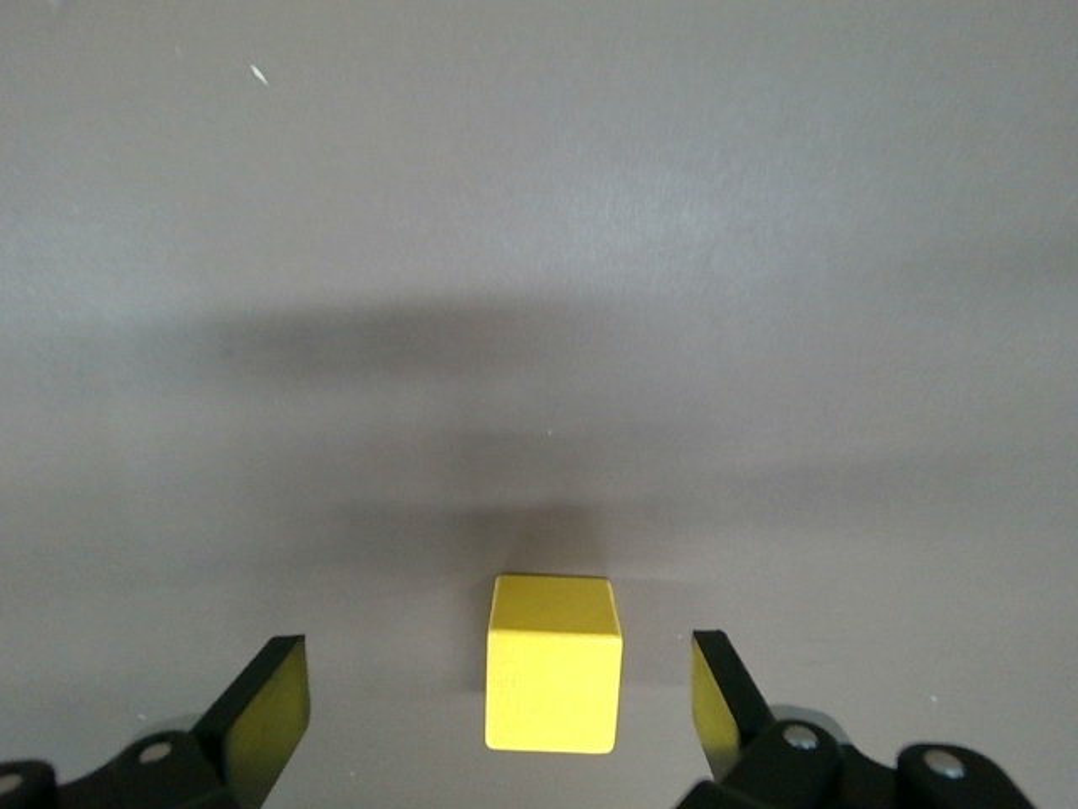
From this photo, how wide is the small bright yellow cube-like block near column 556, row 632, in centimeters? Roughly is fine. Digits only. 5
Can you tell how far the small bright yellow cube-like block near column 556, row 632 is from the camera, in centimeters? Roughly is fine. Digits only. 23
